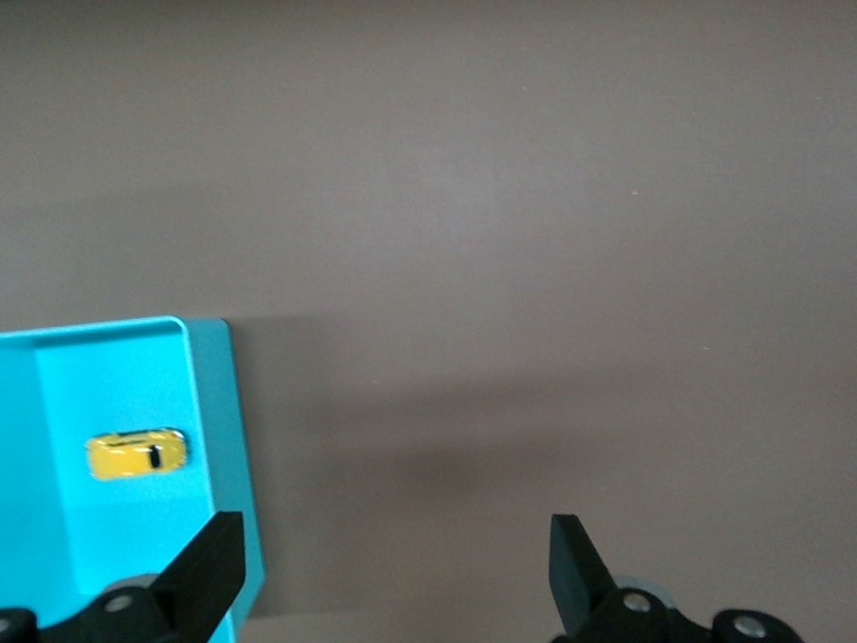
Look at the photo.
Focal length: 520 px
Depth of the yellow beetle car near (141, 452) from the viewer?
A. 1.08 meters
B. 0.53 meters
B
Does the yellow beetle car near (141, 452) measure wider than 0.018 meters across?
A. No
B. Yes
B
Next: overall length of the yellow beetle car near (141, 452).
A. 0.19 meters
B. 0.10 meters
B
